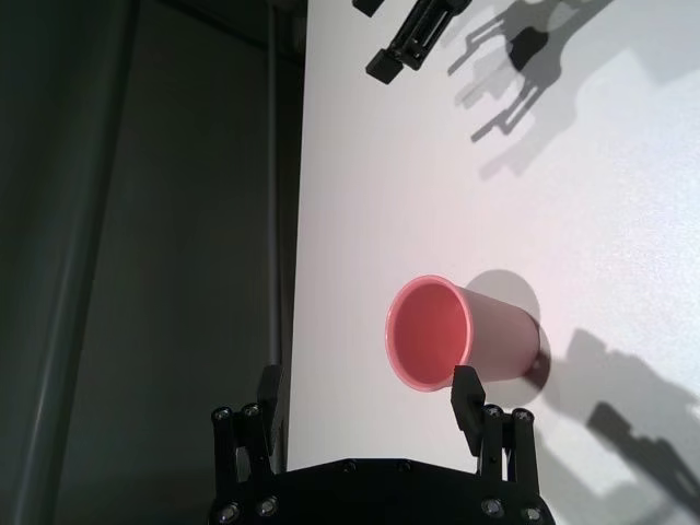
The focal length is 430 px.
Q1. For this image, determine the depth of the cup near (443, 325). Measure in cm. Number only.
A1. 29.7

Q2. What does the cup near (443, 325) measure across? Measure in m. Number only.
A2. 0.057

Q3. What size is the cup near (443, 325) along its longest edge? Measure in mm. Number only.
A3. 97

